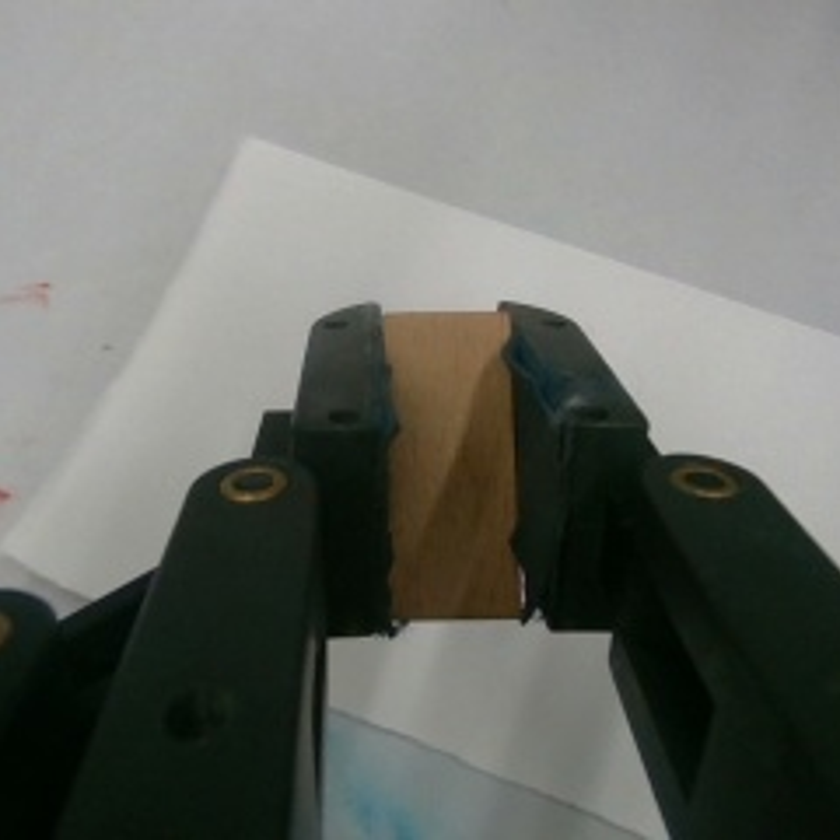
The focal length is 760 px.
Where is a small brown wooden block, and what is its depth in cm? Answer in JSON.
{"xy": [453, 474], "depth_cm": 9.7}
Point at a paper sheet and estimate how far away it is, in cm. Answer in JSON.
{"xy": [761, 393], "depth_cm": 15.0}
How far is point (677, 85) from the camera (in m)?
0.168
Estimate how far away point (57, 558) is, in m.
0.143
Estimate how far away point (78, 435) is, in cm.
15.0
